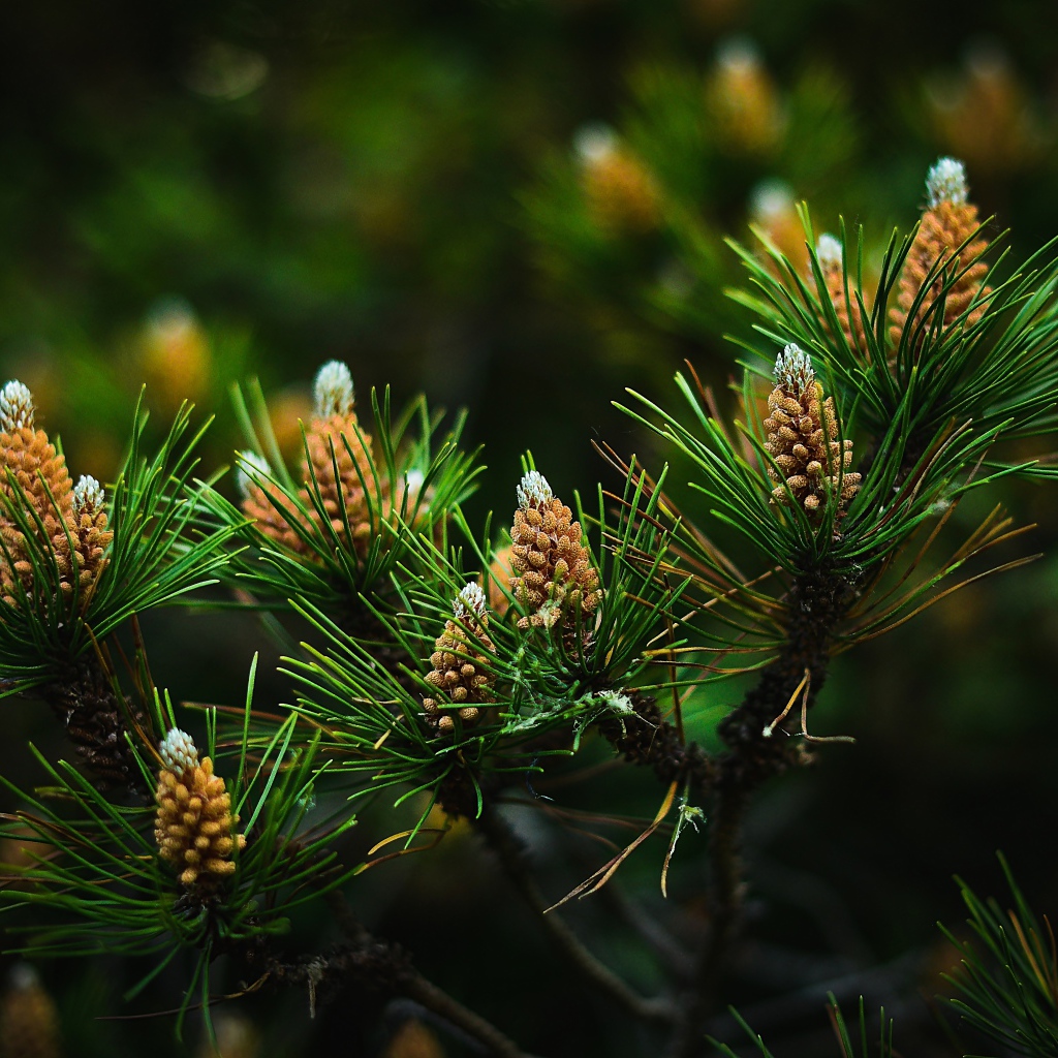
Prompt: Quick one: depth of the point at (822, 629)?
Response: The camera is 35.8 cm from the point at (822, 629).

Prompt: What distance is the pine tree branch at (559, 927) from the camera at?
Response: 40.2 cm.

Prompt: Is the point at (609, 706) nearer than 20 cm to the camera or not? True or false?
Response: false

Prompt: So how far away from us is the immature pine cone at (320, 468) in this picture?
Response: 39.0 cm from the camera.

Prompt: From the camera, how far is the point at (577, 671)?
Response: The camera is 35.2 cm from the point at (577, 671).

Prompt: The point at (137, 531) closer than 50 cm to the lens? True or false?
Response: true

Prompt: How much is the distance from the immature pine cone at (320, 468) to the pine tree branch at (559, 927)?
Response: About 14.8 cm.

